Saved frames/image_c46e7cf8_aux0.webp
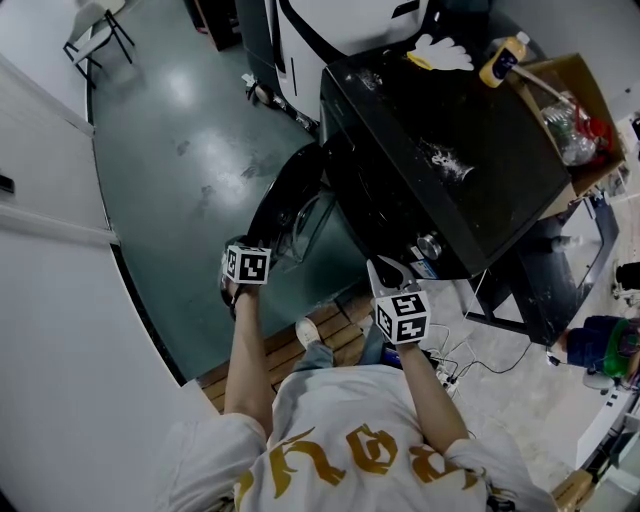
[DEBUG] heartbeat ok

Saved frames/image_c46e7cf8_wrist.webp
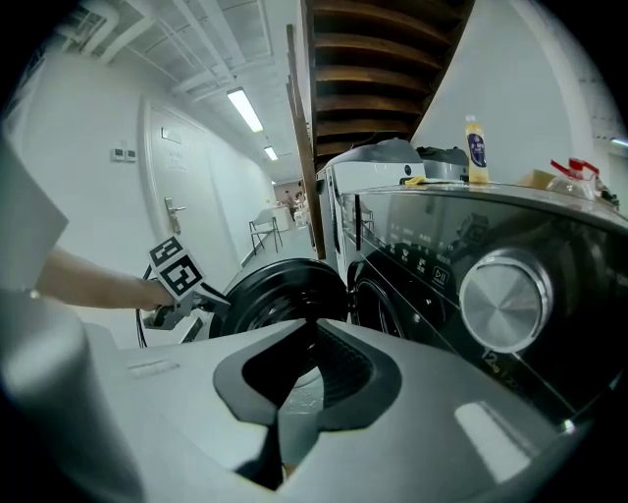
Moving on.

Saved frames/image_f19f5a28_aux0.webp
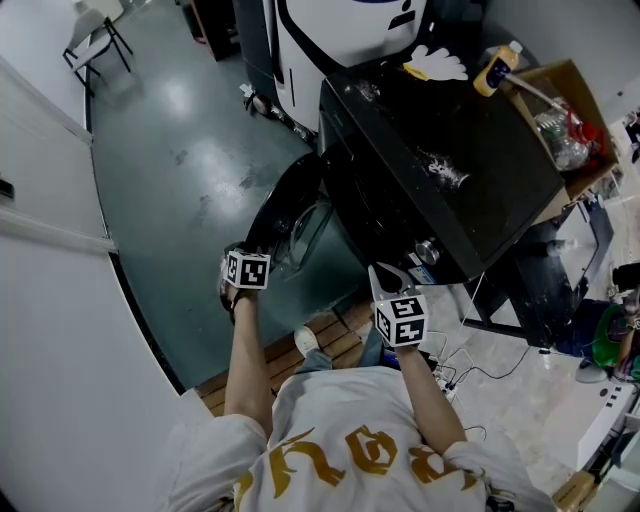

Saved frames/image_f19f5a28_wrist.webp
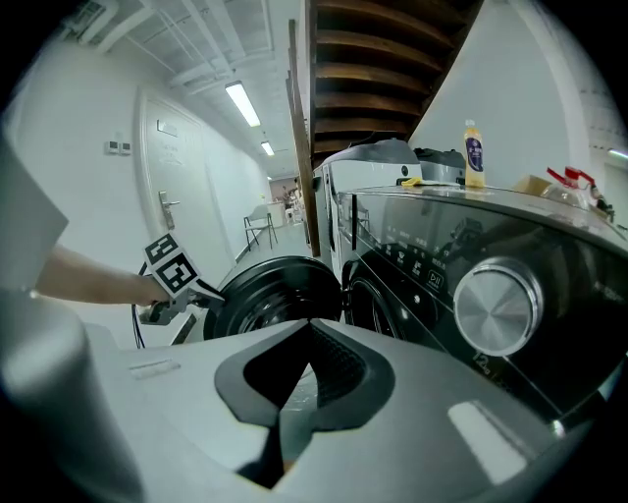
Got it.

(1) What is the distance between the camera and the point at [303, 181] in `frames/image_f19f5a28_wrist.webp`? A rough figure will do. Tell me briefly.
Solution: It's roughly 157 cm from the lens.
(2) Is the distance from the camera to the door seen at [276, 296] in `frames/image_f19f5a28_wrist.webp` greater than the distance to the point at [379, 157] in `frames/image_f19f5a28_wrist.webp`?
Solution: nope
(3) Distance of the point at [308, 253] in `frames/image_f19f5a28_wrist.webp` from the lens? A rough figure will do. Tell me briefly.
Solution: Roughly 203 cm from the viewpoint.
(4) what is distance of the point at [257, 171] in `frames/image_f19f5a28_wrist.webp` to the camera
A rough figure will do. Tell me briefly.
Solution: Somewhere near 355 cm.
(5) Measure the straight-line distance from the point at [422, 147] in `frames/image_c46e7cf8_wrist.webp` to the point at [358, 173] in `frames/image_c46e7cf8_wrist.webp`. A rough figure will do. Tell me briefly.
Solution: 70 cm
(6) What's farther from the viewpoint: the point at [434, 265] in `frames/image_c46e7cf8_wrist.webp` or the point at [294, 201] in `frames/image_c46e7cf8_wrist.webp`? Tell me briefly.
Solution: It's the point at [294, 201] in `frames/image_c46e7cf8_wrist.webp`.
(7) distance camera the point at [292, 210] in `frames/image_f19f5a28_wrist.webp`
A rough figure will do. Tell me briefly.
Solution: 361 cm.
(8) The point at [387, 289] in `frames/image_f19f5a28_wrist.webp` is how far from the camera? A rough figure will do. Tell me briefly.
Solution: Depth: 21 cm.
